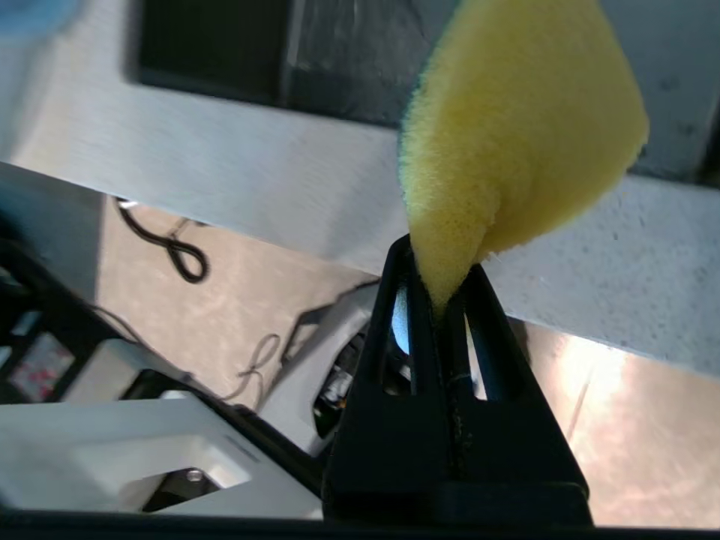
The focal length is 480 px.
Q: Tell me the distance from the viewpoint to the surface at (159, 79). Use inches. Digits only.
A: 17.6
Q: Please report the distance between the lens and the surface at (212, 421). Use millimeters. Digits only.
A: 453
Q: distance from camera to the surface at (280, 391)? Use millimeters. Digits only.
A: 1170
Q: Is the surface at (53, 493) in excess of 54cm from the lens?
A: No.
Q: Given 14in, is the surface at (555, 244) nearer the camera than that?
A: Yes.
